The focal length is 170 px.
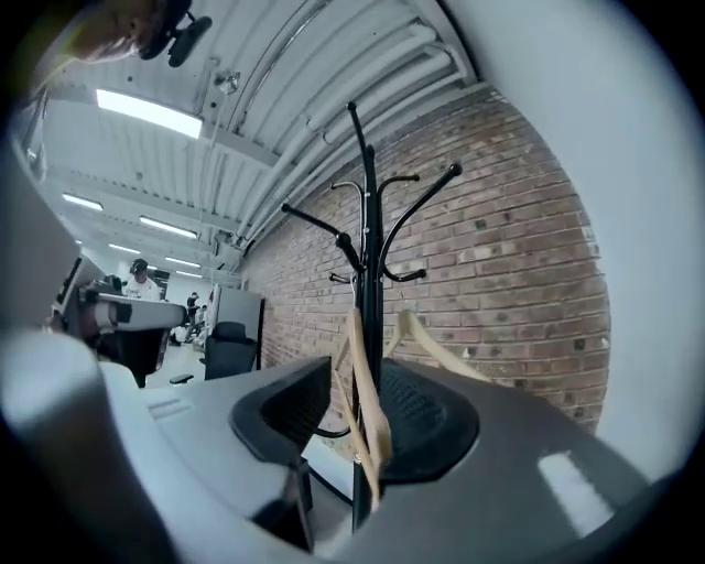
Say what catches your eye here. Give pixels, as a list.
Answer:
- hanger (369, 419)

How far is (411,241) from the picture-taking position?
2.367 feet

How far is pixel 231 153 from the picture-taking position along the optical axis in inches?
44.26

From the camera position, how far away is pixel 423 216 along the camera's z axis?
0.697m

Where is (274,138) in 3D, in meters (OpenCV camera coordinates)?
(-0.809, -1.381, 1.215)

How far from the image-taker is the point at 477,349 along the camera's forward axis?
470 mm

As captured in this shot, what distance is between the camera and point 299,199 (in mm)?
1703

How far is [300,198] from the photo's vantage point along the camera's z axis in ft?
5.571

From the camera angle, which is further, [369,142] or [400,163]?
[369,142]

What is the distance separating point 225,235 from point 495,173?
13.527ft

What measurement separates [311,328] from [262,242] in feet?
6.938

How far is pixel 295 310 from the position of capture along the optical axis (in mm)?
1315

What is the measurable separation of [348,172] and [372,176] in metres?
1.040

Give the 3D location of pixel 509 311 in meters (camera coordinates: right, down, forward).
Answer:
(0.492, 0.101, 0.424)

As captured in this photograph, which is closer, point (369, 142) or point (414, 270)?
point (414, 270)

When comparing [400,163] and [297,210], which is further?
[400,163]

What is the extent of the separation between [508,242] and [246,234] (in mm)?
3242

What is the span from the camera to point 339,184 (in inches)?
18.57
